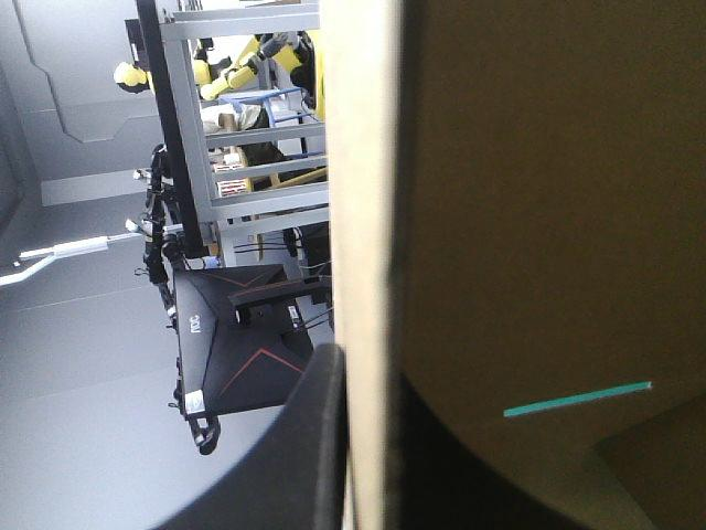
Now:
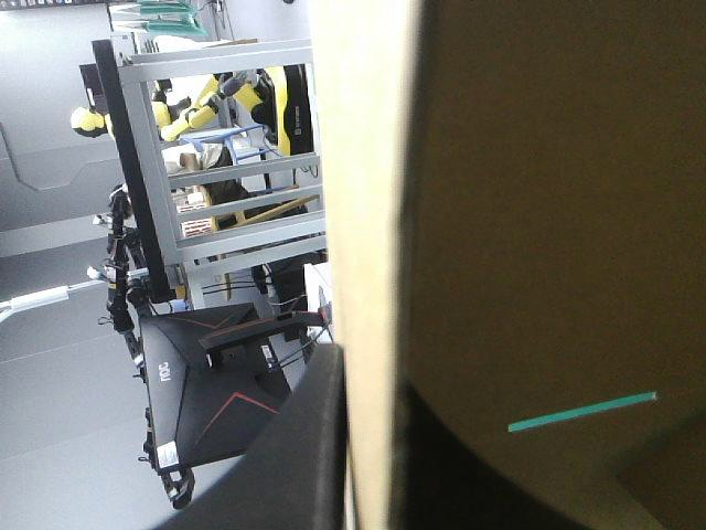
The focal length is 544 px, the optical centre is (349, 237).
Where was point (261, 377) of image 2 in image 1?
[287, 336]
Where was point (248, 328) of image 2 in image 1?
[276, 288]
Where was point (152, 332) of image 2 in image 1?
[185, 286]
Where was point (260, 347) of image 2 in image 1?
[287, 307]
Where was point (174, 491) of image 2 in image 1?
[201, 438]
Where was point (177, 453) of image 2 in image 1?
[203, 401]
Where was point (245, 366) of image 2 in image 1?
[271, 324]
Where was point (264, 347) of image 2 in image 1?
[290, 307]
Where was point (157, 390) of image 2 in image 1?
[187, 341]
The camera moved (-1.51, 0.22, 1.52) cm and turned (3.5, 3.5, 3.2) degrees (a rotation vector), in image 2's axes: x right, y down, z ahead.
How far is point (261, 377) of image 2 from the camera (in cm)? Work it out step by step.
Same point in image 1: (287, 336)
Lens distortion: small
Corrected for the turn = (287, 336) rotated by (-3.5, -3.5, -3.2) degrees = (259, 376)
Shift in x = 259 − 261 = -2 px, too small to triangulate
Depth by eye ≈ 187.1 cm
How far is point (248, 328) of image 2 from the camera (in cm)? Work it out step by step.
Same point in image 1: (276, 288)
Lens distortion: small
Corrected for the turn = (276, 288) rotated by (-3.5, -3.5, -3.2) degrees = (245, 327)
Shift in x = 245 − 248 = -3 px, too small to triangulate
Depth by eye ≈ 206.6 cm
